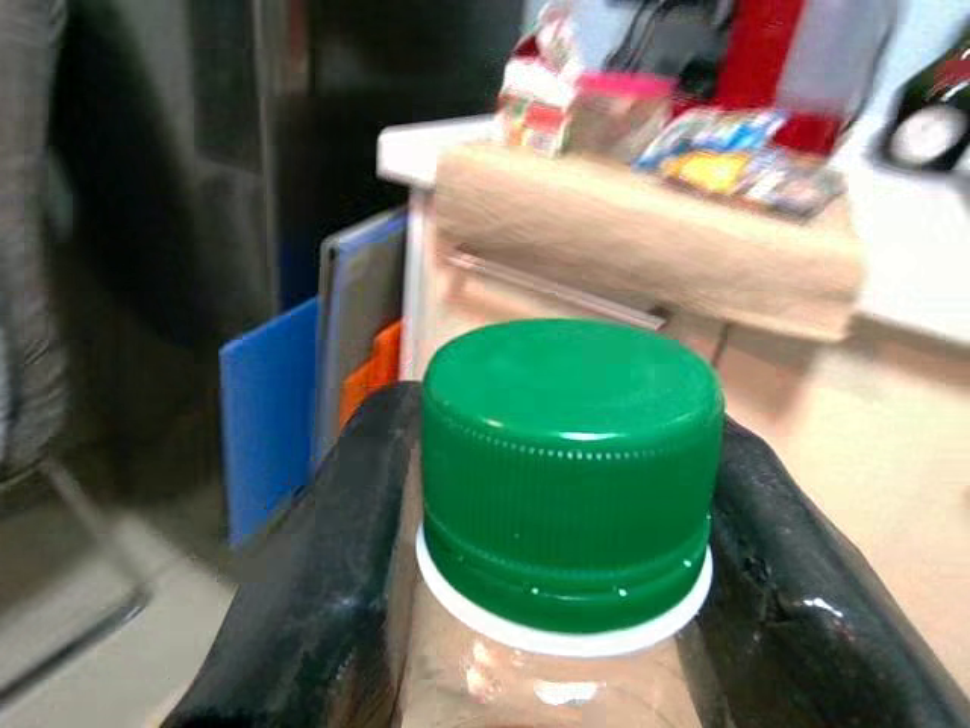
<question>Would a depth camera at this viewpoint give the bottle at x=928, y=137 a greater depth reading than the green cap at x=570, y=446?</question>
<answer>yes</answer>
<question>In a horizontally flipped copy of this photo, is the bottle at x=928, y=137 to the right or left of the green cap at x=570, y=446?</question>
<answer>left</answer>
